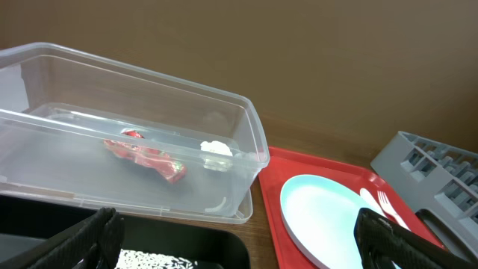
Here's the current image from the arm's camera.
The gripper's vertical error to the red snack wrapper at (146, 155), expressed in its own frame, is 48 mm down.
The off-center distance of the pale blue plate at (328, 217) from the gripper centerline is 137 mm to the right.
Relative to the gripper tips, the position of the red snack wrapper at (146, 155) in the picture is higher.
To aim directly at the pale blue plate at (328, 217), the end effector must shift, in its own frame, down.
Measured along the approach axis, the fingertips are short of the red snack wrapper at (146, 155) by 129 mm.
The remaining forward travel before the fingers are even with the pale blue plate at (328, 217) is 208 mm.
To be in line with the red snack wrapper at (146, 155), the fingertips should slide 89 mm to the left.
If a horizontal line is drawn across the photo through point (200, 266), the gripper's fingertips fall above it.
